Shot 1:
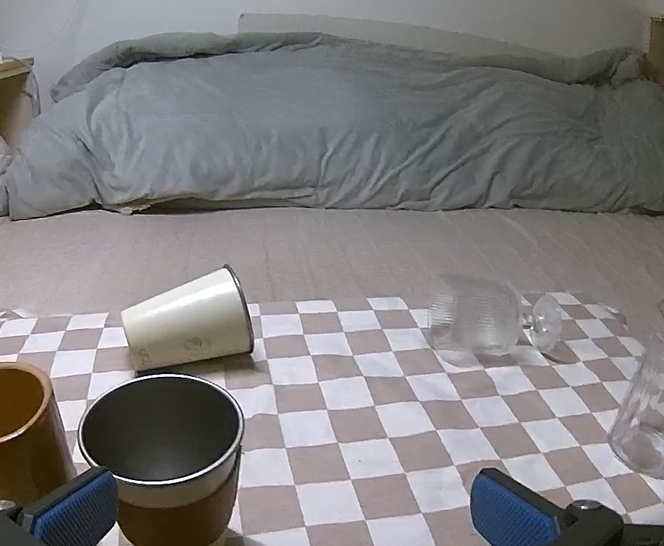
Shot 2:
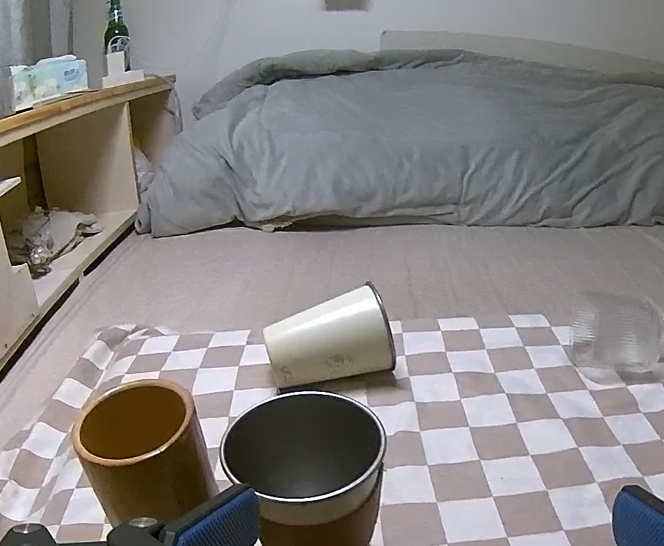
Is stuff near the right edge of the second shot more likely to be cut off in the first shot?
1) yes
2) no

2

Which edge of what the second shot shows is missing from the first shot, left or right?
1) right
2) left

2

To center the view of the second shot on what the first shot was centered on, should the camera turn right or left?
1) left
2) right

2

